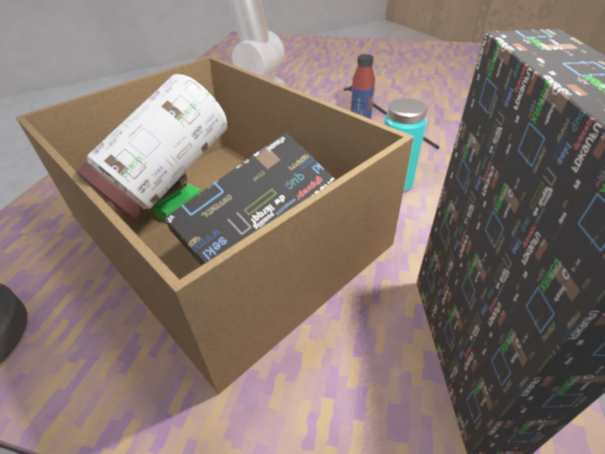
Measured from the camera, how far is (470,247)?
1.040 ft

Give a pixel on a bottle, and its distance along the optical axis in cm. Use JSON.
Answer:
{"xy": [363, 87], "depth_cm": 72.7}

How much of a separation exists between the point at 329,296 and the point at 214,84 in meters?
0.428

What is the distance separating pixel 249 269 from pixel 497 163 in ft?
0.682

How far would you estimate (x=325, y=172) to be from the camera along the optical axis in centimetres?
45.1

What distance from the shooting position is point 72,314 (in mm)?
462

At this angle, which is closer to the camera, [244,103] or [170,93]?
[170,93]

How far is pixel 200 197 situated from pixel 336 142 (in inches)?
7.84

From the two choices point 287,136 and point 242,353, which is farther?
point 287,136

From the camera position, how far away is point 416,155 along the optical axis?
1.882 feet

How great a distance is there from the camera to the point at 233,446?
349 mm

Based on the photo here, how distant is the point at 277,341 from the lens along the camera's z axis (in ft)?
1.382

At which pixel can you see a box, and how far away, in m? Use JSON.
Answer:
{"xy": [247, 198], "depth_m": 0.422}

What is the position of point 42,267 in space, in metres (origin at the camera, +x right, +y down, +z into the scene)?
(-0.360, 0.056, 0.521)

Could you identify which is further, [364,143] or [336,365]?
[364,143]

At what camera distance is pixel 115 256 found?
44.2cm

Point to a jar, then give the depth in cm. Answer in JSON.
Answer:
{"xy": [155, 145], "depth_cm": 37.9}

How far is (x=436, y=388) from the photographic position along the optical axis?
0.382 m

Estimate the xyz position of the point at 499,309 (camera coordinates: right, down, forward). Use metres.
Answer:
(0.142, 0.060, 0.272)

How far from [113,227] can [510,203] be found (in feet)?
1.054
